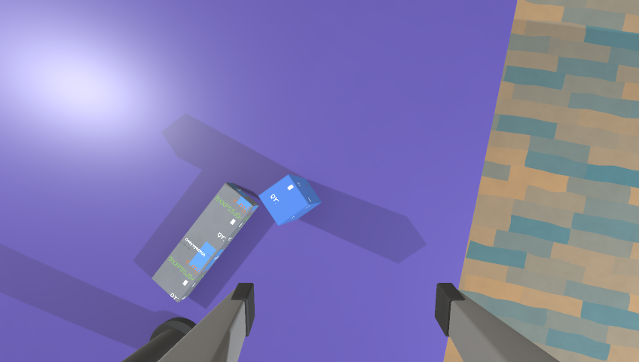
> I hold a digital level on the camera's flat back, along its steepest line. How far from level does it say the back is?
8 deg
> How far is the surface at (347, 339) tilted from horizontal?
0 deg
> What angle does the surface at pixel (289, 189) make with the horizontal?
0 deg
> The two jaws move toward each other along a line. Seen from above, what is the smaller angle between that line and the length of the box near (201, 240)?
51 deg
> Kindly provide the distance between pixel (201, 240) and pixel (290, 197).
20 cm
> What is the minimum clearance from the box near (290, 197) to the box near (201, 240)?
4 cm
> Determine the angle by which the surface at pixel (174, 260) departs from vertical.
90 deg
